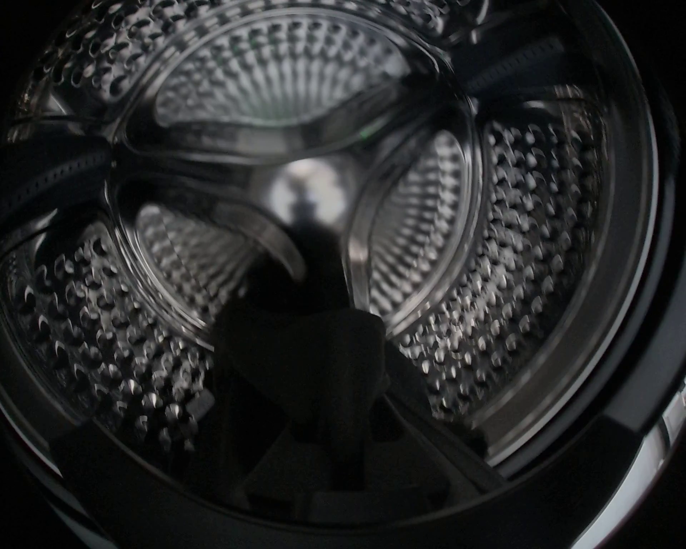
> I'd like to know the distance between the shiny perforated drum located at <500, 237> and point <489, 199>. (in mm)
59 millimeters
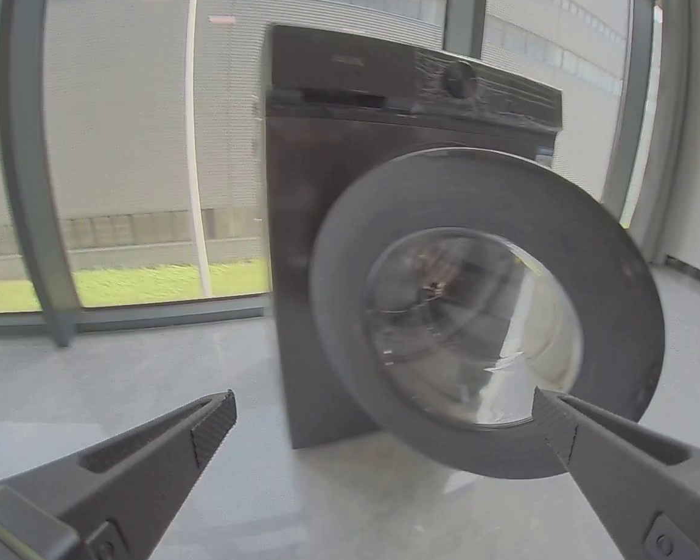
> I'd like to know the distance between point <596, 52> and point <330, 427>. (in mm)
2080 millimeters
